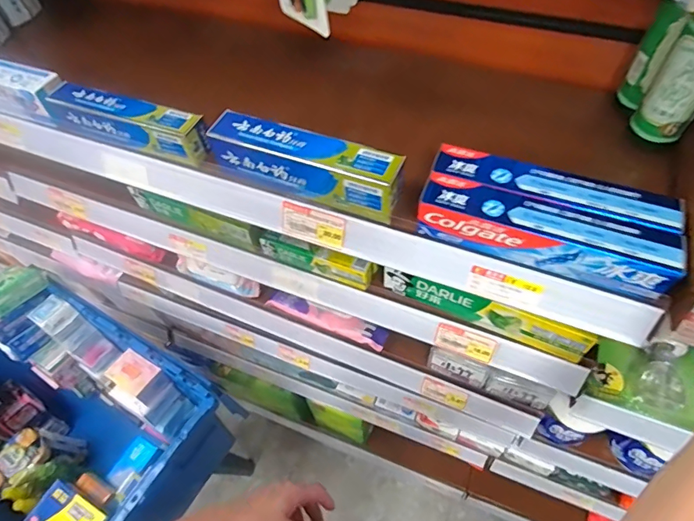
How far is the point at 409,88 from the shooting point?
695 mm

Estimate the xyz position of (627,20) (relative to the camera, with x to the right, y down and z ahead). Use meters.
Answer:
(0.286, -0.245, 0.433)

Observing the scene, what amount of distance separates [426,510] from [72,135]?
146.4cm

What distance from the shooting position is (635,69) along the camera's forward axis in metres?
0.45

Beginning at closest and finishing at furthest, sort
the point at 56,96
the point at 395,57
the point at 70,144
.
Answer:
the point at 56,96 → the point at 70,144 → the point at 395,57

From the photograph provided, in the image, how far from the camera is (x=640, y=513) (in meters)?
0.31

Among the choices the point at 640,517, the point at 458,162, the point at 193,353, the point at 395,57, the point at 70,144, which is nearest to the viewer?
the point at 640,517

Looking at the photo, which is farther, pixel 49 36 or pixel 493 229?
pixel 49 36

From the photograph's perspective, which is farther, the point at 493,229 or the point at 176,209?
the point at 176,209

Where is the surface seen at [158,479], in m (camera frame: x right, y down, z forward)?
(-0.348, 0.404, 0.839)

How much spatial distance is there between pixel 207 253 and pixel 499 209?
17.36 inches

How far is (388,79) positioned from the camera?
2.265 feet

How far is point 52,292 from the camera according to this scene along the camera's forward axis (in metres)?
1.04

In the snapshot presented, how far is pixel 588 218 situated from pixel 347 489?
1.44 m

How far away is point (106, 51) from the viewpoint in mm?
654

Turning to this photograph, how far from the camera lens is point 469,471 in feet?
4.52

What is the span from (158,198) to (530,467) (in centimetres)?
94.8

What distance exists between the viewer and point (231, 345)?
1224 mm

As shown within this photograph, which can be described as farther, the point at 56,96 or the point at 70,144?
the point at 70,144

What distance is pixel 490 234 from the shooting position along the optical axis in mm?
373

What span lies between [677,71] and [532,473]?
93.5 centimetres

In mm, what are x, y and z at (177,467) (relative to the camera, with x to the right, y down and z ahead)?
(-334, 408, 895)

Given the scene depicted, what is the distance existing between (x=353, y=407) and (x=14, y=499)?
74.5cm
